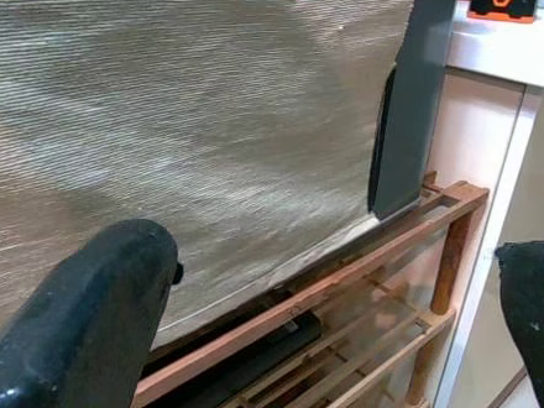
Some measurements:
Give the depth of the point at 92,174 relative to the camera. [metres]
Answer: 0.241 m
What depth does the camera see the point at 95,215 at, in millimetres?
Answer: 251 mm
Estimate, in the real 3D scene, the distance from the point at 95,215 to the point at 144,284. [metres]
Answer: 0.177 m
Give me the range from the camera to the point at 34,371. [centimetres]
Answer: 5.8 cm
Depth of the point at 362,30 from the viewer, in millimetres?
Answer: 319 mm
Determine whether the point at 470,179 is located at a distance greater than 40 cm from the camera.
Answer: Yes
